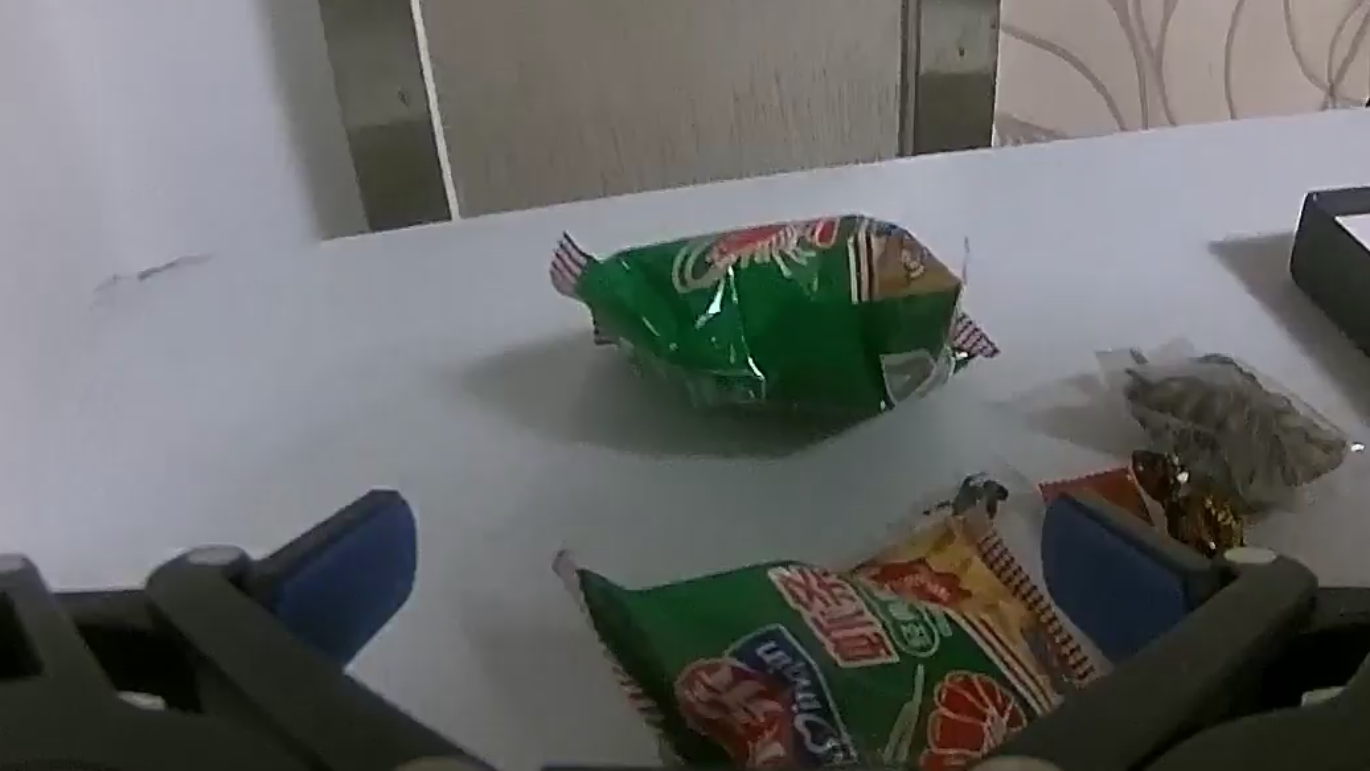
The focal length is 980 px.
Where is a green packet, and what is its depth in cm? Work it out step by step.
Location: (829, 315)
Edges: (597, 333), (958, 307)
Span in pixels = √((958 − 597)² + (333 − 307)²) = 362 px
True span ≈ 10.7 cm
Distance from the camera = focal length × true span ÷ span in pixels = 980 × 10.7 ÷ 362 = 29.0 cm
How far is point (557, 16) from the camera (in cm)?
52.4
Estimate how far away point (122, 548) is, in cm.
29.2
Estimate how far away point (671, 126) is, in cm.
56.8
